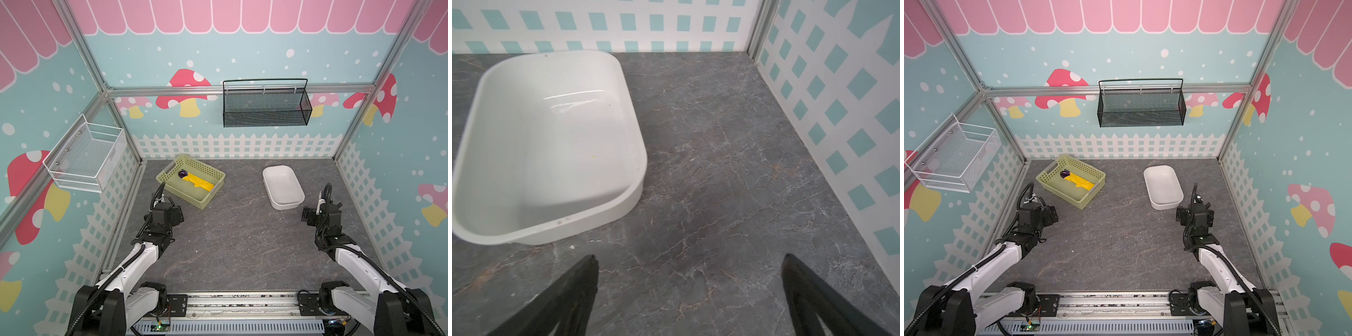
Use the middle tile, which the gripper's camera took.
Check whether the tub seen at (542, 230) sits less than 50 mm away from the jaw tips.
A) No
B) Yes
A
